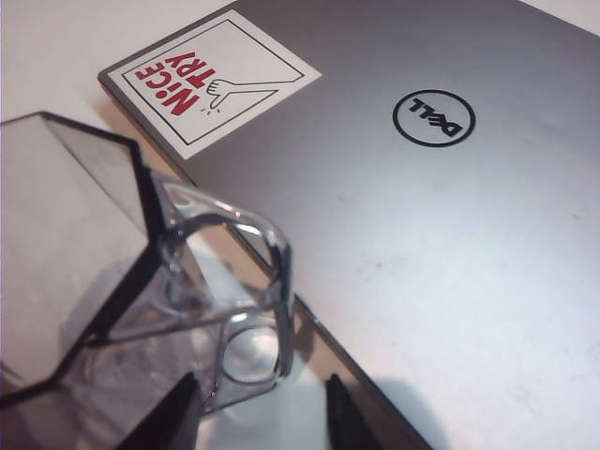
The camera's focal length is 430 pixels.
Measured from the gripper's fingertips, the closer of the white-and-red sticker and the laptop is the laptop.
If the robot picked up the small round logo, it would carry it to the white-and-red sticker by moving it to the left in the frame.
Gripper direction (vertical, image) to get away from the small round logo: down.
